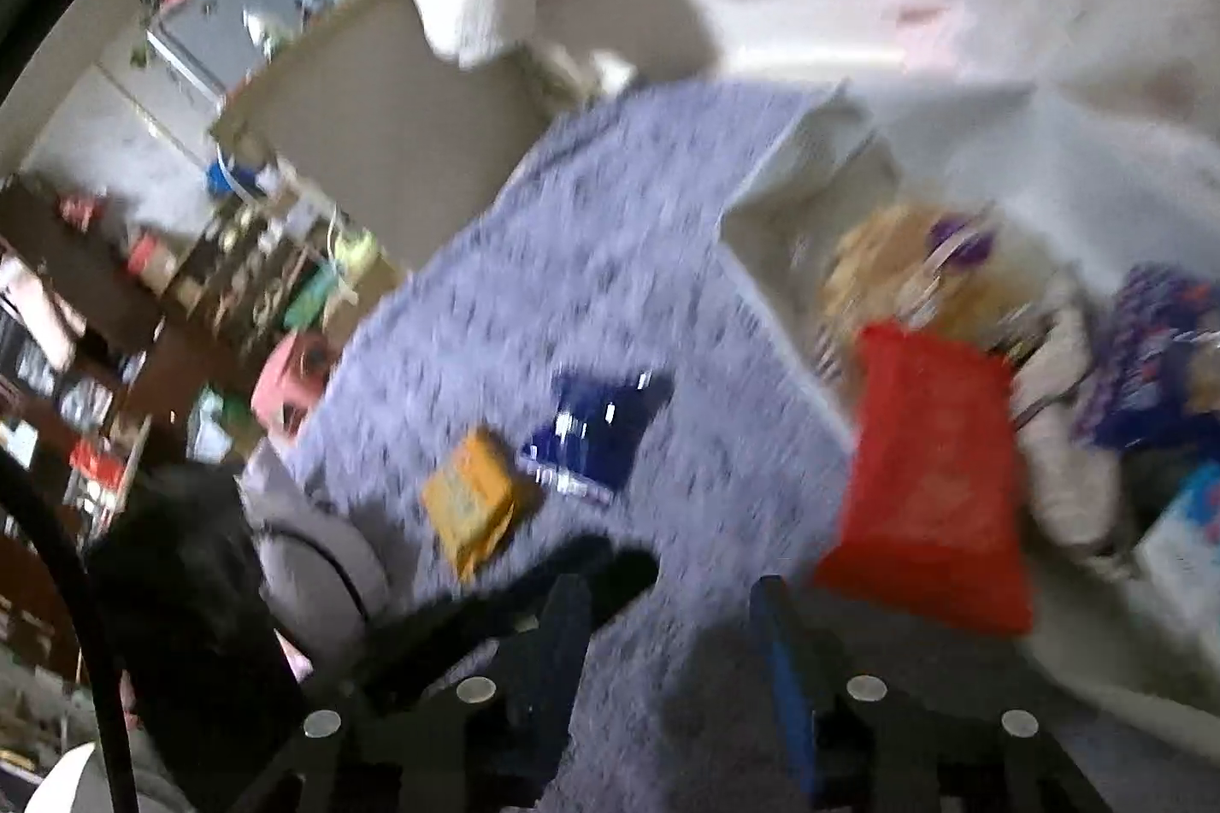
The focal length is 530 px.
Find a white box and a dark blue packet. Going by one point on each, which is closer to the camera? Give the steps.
White box: pixel (767, 273), depth ≈ 23.5 cm
Dark blue packet: pixel (596, 423), depth ≈ 29.7 cm
Comparison: 23.5 < 29.7
Answer: white box
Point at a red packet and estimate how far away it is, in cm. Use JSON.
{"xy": [934, 479], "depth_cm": 13.4}
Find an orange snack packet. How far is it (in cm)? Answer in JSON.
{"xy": [475, 500], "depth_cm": 32.7}
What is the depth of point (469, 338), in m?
0.445
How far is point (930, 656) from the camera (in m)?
0.182
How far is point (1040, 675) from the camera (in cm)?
15.5
